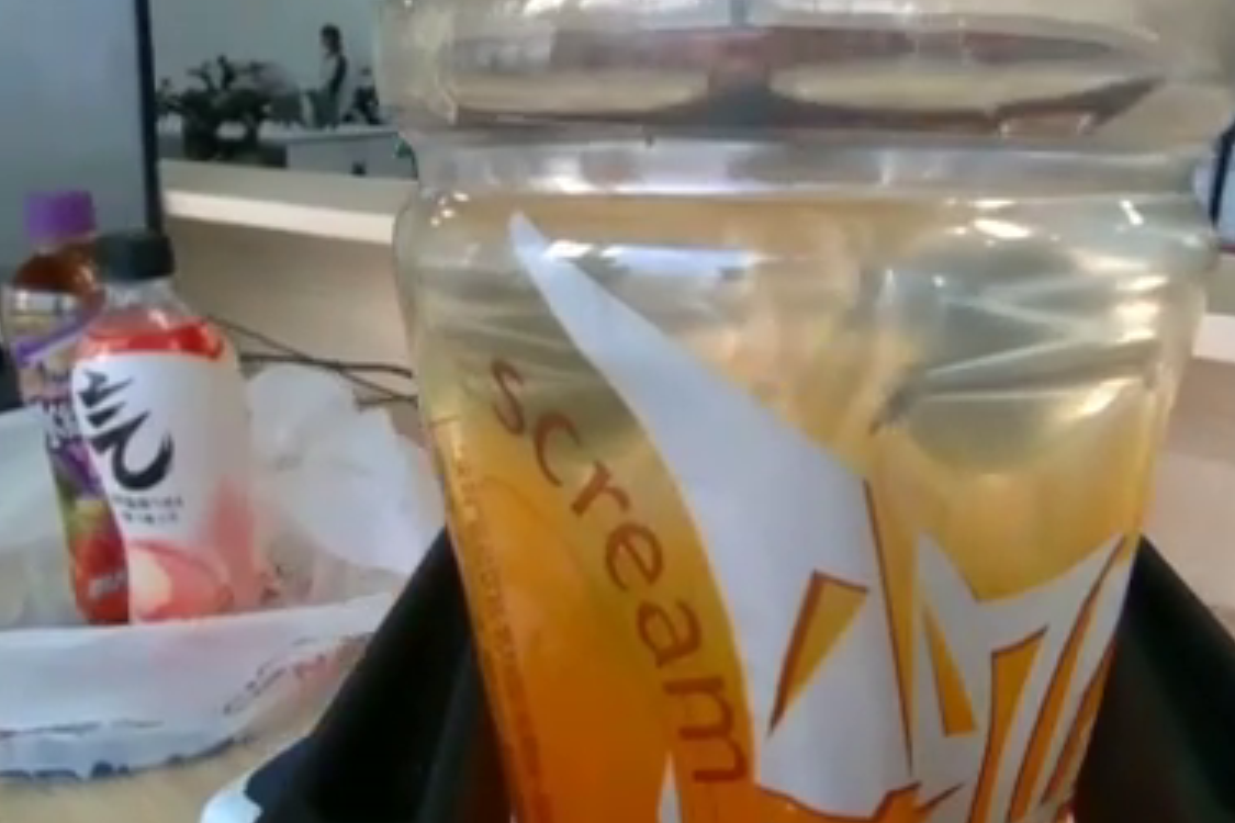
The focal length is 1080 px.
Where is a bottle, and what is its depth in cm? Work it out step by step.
Location: (156, 373)
Edges: (141, 231), (184, 617)
Apparent size = √((184 − 141)² + (617 − 231)²) = 388 px
Physical size ≈ 16.2 cm
Depth = focal length × physical size ÷ apparent size = 1080 × 16.2 ÷ 388 = 45.1 cm
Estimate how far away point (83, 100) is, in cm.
81.8
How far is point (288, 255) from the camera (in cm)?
94.5
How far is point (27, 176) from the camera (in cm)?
84.5
